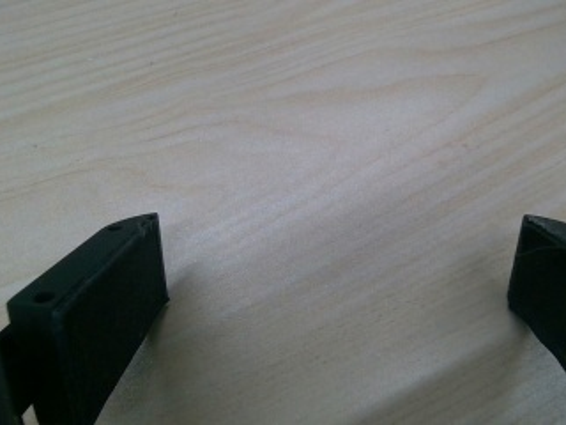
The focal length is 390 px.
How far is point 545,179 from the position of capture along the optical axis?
0.112 m

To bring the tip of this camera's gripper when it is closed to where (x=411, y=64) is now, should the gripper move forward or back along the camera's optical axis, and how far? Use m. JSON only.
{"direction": "forward", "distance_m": 0.023}

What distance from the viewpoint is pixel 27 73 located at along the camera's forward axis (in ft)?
0.466

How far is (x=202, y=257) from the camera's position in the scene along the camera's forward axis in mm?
107

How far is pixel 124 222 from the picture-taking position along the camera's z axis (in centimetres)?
8.6

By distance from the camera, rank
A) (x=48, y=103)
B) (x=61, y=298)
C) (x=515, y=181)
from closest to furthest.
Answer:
(x=61, y=298), (x=515, y=181), (x=48, y=103)

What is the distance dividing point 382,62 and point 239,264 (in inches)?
3.49

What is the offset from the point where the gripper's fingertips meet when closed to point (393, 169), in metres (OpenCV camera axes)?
(0.019, -0.021, 0.004)

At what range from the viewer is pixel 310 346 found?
9.6cm

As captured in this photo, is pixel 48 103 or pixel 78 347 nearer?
pixel 78 347

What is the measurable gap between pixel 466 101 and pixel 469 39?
31 millimetres

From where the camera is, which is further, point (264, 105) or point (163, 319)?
point (264, 105)

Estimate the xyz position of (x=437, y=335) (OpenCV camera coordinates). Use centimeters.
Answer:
(3.9, 3.1, 9.5)

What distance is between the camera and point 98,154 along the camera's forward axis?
4.91 inches

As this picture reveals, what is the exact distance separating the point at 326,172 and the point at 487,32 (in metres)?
0.088

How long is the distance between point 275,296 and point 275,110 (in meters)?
0.062

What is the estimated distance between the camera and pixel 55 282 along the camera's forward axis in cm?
6.5

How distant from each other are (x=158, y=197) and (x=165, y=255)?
1.9 centimetres

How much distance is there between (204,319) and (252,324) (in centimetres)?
1.2

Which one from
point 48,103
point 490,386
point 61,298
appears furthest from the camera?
point 48,103

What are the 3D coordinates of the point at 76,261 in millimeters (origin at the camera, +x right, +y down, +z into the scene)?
(-37, 9, 71)

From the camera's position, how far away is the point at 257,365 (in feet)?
0.310

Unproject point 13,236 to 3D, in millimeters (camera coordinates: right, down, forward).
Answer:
(-77, 7, 113)

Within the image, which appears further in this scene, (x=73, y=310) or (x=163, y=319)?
(x=163, y=319)

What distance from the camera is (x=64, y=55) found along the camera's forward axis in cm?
14.5

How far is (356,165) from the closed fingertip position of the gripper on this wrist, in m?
0.024

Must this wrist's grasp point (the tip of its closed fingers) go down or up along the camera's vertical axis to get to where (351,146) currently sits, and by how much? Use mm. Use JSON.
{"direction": "up", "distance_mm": 29}
